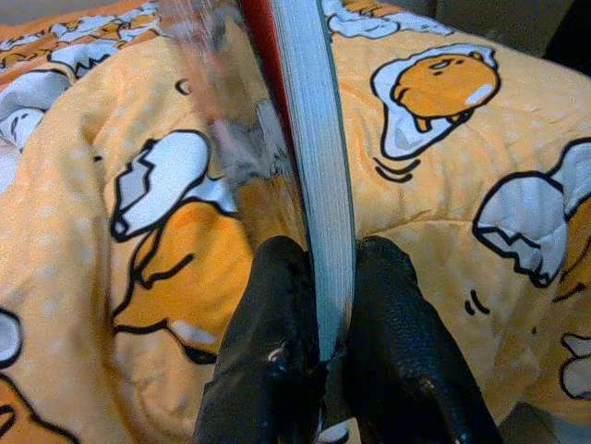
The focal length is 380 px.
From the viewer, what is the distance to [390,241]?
7.9 centimetres

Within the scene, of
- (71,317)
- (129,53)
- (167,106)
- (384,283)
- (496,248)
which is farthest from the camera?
(129,53)

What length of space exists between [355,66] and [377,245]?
1.620 ft

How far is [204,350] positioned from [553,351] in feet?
1.556

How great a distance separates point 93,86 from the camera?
46.3 cm

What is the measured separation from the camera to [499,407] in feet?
1.545

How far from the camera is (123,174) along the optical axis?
343 mm

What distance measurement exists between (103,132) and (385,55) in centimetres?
37.9

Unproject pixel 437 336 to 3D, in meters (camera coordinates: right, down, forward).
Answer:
(0.023, 0.019, 0.061)

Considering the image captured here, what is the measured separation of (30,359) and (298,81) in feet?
0.985

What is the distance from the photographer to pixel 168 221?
0.981 feet

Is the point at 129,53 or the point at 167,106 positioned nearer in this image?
the point at 167,106

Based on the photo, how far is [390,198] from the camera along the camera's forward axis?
33.9 cm

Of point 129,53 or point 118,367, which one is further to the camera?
point 129,53

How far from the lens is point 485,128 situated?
14.91 inches

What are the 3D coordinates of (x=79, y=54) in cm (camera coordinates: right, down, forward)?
(-30.9, -23.9, 54.5)

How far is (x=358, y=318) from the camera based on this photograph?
2.66 inches

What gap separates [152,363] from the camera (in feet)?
0.942

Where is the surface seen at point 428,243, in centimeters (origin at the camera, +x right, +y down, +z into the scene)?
(11.7, 2.1, 32.8)

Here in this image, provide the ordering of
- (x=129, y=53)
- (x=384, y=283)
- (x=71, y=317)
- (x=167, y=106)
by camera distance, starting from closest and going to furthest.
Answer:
(x=384, y=283) → (x=71, y=317) → (x=167, y=106) → (x=129, y=53)

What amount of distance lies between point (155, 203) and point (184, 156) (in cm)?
5.3

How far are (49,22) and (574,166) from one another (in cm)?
140.8
